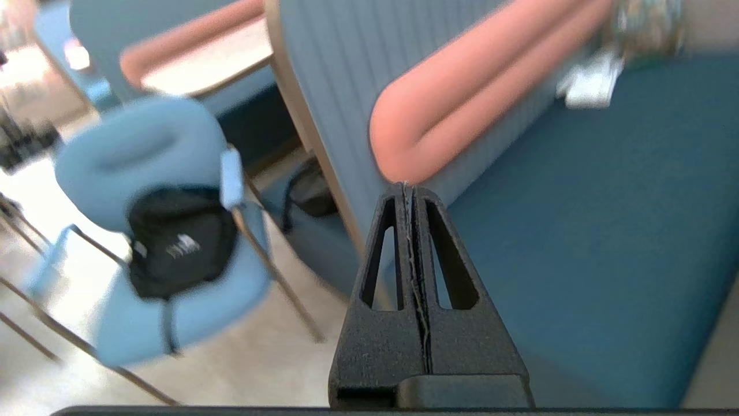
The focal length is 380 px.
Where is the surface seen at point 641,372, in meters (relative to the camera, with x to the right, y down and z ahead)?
(0.395, 0.235, 0.543)

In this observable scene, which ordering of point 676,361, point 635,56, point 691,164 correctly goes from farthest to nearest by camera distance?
1. point 635,56
2. point 691,164
3. point 676,361

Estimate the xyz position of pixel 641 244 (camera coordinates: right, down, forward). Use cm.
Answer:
(49.4, 5.9, 68.1)

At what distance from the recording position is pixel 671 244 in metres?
0.665

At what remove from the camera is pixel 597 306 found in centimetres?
61.8

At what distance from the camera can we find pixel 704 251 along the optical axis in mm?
643

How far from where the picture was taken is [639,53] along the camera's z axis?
115.1cm

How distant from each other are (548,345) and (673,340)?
0.189 meters

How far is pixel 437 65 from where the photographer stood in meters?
0.688

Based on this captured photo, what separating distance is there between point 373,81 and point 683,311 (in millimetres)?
634

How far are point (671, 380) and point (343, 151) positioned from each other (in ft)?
1.994

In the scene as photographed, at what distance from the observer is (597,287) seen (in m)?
0.642

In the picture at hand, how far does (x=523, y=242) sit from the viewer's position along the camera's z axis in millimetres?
752

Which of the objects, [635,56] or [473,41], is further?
[635,56]

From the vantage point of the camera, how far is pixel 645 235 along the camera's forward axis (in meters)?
0.690

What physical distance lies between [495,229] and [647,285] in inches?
10.92

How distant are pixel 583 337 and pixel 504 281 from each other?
0.157 metres

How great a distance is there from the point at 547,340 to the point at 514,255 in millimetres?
182

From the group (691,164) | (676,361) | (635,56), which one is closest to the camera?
(676,361)

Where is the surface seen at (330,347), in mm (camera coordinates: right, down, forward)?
(-136, 461, 1277)

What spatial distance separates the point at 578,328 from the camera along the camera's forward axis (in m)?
0.601

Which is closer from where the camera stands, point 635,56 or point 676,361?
point 676,361
